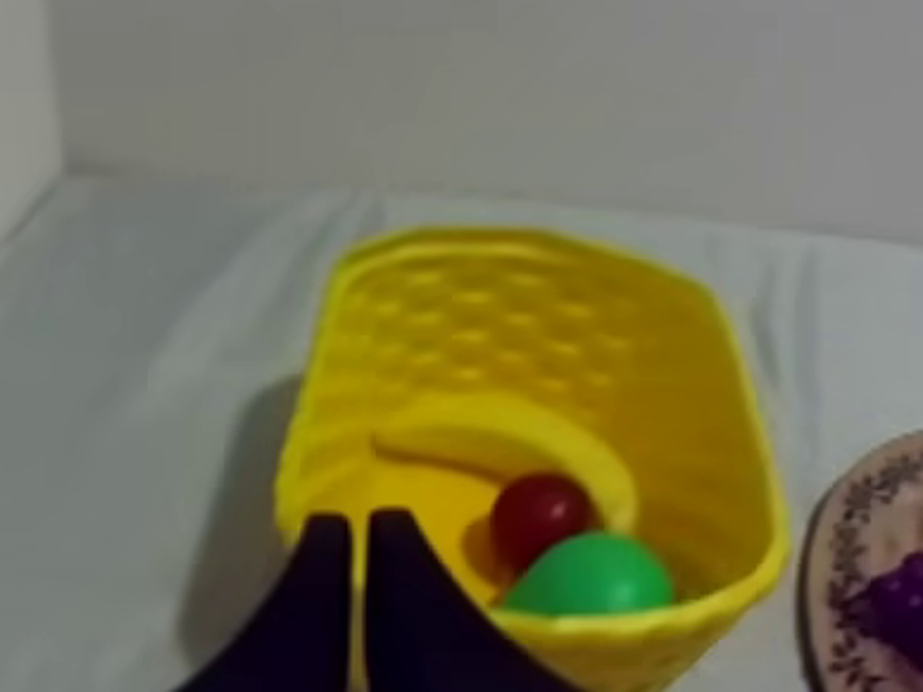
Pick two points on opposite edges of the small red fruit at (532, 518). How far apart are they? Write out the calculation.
Physical size ≈ 4.5 cm
Edge pixels: (494, 541), (582, 489)
Size in the image = √((582 − 494)² + (541 − 489)²) = 102 px
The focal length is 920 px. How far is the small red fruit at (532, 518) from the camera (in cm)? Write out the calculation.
Distance from the camera = focal length × physical size / size in the image = 920 × 4.5 / 102 = 40.6 cm
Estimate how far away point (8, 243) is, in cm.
66.6
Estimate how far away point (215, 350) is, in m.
0.559
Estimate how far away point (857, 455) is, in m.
0.459
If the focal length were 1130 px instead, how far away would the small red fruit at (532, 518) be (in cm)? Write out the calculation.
Distance from the camera = focal length × physical size / size in the image = 1130 × 4.5 / 102 = 49.9 cm
